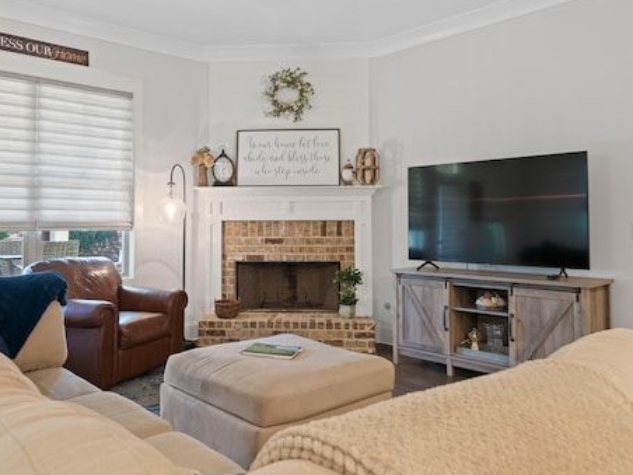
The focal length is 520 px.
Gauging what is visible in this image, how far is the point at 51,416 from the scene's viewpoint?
617 mm

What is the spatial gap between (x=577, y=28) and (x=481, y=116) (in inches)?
35.9

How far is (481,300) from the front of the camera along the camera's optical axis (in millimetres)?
3971

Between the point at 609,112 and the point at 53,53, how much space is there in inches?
169

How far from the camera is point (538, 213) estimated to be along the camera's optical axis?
3.76 metres

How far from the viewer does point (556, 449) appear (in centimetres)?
63

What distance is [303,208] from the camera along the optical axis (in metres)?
5.00

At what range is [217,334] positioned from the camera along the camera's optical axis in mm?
4562

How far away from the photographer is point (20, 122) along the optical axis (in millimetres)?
3992

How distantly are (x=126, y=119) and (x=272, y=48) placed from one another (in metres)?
1.58

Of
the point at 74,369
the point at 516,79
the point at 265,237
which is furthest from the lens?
the point at 265,237

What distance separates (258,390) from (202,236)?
3140mm

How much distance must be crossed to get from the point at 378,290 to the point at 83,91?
10.7 ft

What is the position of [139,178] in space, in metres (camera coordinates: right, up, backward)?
(-1.65, 0.55, -4.69)

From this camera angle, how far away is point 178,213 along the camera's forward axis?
489cm

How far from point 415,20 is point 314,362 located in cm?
337

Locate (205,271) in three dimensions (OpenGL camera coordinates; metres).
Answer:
(-1.10, -0.33, -5.03)

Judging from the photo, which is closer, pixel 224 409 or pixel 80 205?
pixel 224 409

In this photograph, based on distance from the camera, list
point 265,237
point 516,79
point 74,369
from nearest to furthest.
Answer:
point 74,369 < point 516,79 < point 265,237

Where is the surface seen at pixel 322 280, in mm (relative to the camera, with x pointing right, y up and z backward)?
(54, -427, -5149)

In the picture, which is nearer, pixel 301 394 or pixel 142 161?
pixel 301 394

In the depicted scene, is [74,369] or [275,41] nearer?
[74,369]

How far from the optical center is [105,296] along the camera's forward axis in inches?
157
